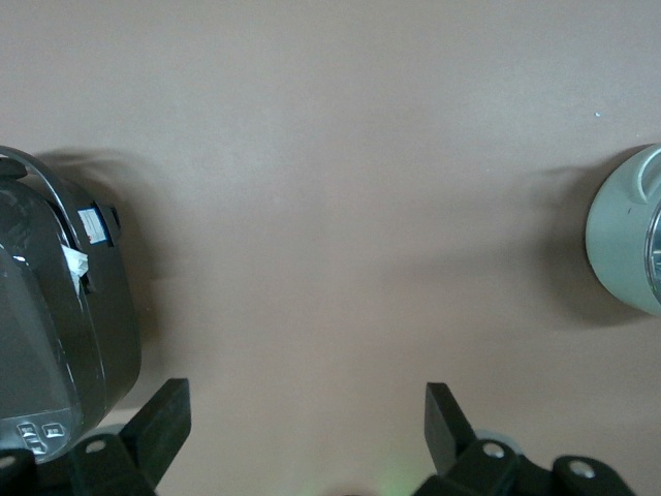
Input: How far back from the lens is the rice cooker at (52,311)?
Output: Approximately 43.8cm.
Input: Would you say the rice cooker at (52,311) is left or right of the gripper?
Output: left
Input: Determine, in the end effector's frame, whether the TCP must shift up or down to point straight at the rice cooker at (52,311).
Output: Down.
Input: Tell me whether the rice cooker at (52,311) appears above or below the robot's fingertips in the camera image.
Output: Above.
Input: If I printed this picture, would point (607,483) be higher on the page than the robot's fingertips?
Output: No.
